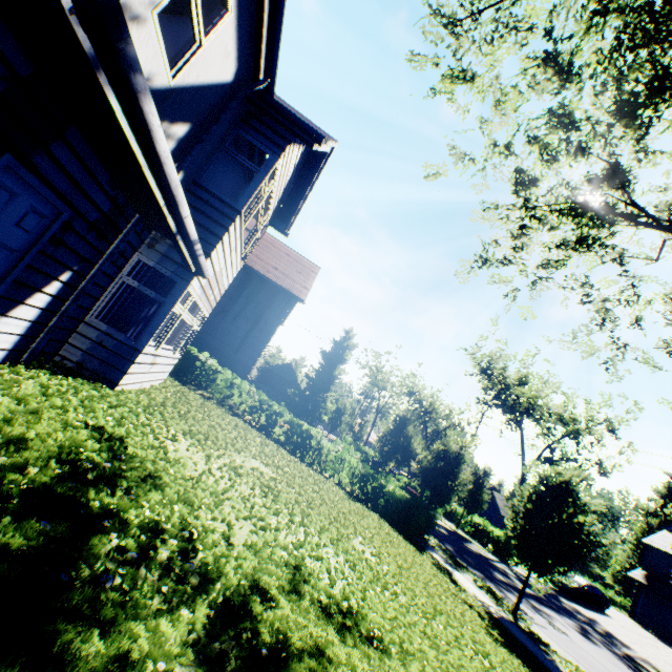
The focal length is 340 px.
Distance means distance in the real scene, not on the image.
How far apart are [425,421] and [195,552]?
4888cm

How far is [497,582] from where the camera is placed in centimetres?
1844

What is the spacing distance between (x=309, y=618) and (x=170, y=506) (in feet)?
6.51

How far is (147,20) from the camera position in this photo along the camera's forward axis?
3.74 m

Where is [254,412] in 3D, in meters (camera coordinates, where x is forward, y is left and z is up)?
(15.50, 3.75, -3.51)

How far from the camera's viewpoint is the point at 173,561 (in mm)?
3115

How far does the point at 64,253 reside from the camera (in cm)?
471

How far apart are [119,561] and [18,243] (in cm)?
371

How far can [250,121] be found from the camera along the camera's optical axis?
7.49 metres

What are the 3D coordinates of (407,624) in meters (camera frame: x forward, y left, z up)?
(5.37, -1.15, -4.61)

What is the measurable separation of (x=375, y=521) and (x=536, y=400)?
31.3m

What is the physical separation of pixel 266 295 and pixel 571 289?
1502 cm

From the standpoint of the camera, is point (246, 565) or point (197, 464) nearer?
point (246, 565)

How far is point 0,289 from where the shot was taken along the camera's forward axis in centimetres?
402

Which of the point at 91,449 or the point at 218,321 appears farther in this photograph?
the point at 218,321

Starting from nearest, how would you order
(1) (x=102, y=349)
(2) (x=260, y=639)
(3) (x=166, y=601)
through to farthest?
(3) (x=166, y=601)
(2) (x=260, y=639)
(1) (x=102, y=349)

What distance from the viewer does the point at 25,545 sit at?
224cm

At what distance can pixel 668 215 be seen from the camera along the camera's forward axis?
12.2 m

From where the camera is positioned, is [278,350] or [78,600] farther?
[278,350]

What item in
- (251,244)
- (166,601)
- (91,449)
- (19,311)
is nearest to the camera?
(166,601)

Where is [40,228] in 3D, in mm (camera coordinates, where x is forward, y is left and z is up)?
(4098, 3605, 1313)

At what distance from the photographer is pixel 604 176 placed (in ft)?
34.3

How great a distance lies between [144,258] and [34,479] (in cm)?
494
